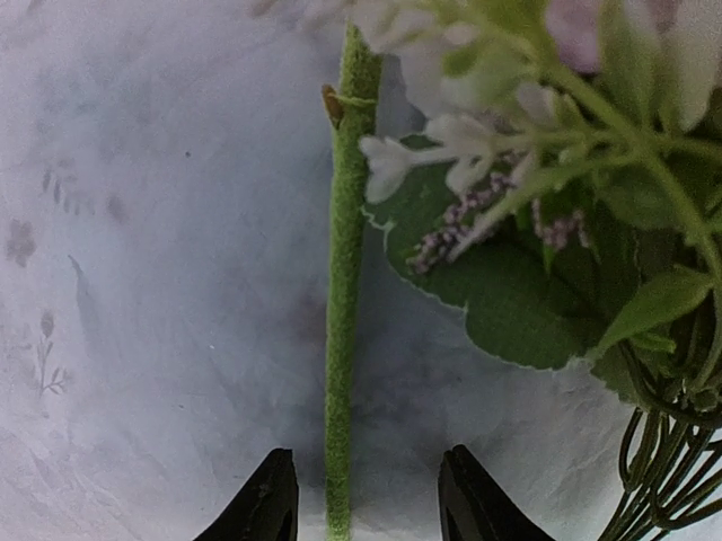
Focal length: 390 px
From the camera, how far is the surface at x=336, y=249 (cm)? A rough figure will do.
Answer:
Close to 9 centimetres.
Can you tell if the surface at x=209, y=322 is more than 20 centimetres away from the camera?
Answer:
No.
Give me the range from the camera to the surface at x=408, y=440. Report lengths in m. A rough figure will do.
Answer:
0.09 metres, roughly.
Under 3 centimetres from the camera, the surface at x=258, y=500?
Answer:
No.
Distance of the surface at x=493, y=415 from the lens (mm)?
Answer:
Estimated at 92 millimetres.
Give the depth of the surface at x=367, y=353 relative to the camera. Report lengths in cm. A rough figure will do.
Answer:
9 centimetres from the camera.
